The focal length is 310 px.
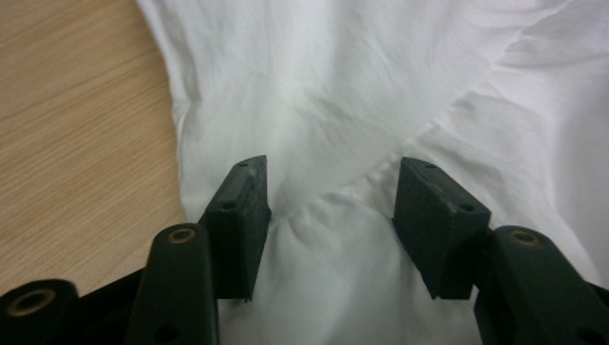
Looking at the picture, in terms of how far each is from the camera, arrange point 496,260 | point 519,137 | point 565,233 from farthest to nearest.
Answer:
point 519,137
point 565,233
point 496,260

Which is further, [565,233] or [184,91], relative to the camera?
[184,91]

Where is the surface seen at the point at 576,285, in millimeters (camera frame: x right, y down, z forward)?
(49, 20, 56)

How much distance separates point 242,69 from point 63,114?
8.7cm

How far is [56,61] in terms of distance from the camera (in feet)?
0.529

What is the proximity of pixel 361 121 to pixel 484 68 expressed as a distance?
0.243 feet

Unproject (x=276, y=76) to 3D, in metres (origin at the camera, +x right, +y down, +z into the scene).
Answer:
(-0.013, -0.045, 0.145)

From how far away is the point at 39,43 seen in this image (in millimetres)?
167

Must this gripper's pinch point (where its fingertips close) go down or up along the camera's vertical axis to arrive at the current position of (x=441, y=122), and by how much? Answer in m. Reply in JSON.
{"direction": "up", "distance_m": 0.028}

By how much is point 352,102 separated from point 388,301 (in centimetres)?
8.2

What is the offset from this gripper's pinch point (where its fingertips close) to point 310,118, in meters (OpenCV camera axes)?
(-0.007, -0.030, 0.019)

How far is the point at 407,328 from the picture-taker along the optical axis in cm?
8.7

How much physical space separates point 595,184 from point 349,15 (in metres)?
0.131

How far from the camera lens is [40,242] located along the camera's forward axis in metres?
0.119

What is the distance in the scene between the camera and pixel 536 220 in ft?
0.336

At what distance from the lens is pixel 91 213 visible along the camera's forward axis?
4.88 inches

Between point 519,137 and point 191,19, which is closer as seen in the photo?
point 519,137

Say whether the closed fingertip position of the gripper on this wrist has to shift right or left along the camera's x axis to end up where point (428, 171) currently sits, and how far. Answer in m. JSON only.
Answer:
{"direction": "right", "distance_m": 0.027}

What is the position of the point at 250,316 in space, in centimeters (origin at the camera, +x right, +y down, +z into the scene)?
(-1.5, 4.1, 8.9)

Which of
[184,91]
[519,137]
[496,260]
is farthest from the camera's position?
[184,91]

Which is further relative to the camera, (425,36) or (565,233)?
(425,36)

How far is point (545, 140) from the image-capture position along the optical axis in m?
0.126

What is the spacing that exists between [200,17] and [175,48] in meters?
0.022

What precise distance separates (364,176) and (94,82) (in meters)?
0.141

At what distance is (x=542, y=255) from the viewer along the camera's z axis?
6.4 centimetres

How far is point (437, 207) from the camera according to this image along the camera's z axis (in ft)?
0.259

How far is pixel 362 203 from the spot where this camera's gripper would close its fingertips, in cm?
1.2
